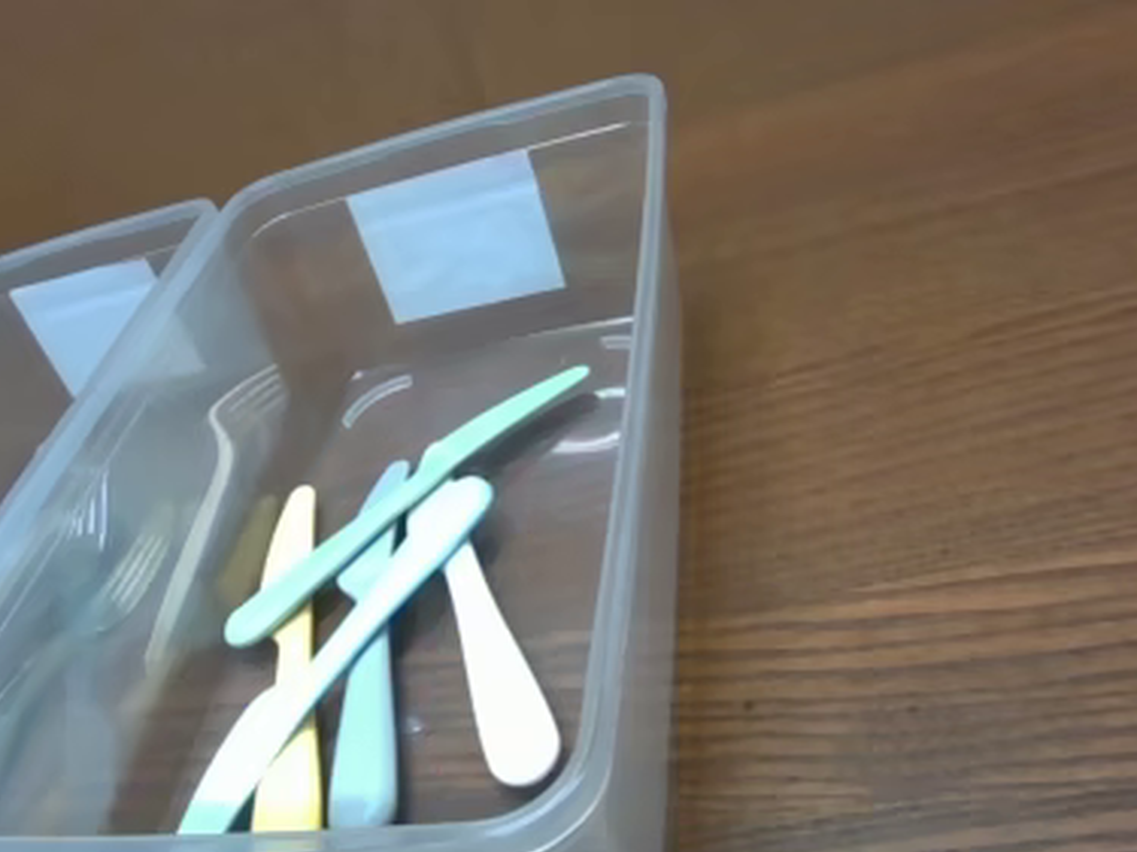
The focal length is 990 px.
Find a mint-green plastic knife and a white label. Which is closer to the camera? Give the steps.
Mint-green plastic knife: at (286, 592), depth ≈ 35.8 cm
White label: at (456, 228), depth ≈ 41.7 cm
Comparison: 35.8 < 41.7
Closer: mint-green plastic knife
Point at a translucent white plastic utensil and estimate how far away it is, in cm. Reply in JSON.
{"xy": [456, 510], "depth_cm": 34.9}
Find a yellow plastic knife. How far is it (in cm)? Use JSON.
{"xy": [292, 783], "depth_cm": 29.6}
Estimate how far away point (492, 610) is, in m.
0.32
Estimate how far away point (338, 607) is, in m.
0.36
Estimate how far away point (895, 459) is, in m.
0.32
